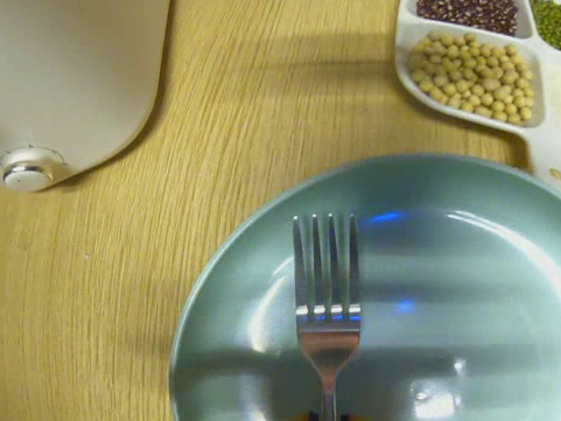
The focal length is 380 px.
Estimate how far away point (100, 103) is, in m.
0.142
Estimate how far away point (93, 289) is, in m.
0.188
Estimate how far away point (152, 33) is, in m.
0.172
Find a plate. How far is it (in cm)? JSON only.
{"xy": [495, 371], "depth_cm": 15.8}
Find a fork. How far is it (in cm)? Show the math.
Pixel: (329, 318)
Edge pixels: (298, 339), (359, 336)
Size in pixels = √((359 − 298)² + (339 − 336)²) = 61 px
True size ≈ 2.3 cm
Depth = focal length × true size ÷ size in pixels = 380 × 2.3 ÷ 61 = 14.3 cm
